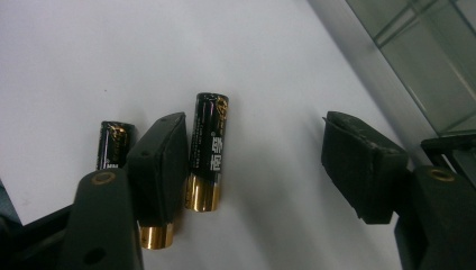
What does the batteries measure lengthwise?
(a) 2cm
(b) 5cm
b
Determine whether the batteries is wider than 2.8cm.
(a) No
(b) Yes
a
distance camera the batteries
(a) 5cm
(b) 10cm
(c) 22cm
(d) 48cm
b
